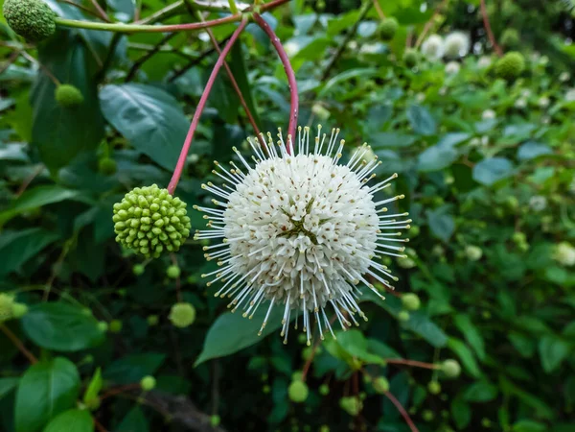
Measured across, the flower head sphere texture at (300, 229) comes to 38 mm.
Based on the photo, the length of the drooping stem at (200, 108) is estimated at 29 mm.
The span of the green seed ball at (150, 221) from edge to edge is 12 mm.
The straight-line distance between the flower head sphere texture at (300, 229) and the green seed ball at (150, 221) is 26 mm.
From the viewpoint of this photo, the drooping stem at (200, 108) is 84 mm away.
